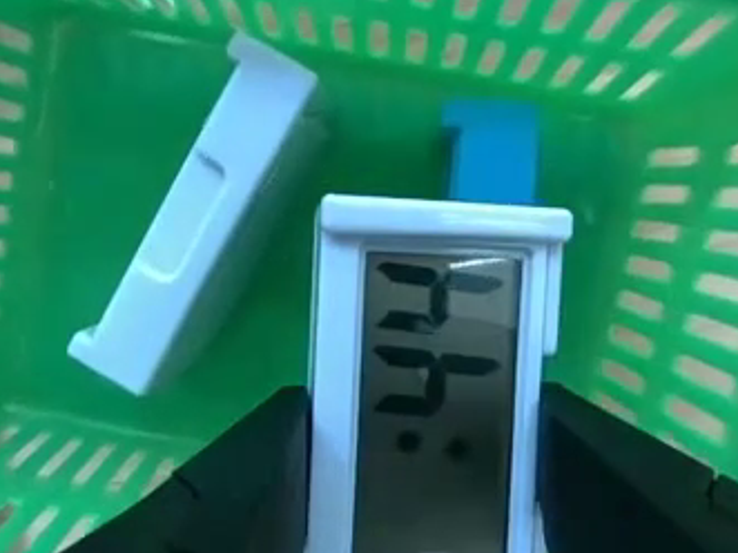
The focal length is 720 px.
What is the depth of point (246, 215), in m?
0.121
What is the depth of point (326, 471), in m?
0.093
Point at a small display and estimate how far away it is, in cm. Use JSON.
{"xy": [438, 297], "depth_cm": 9.4}
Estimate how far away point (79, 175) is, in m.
0.153
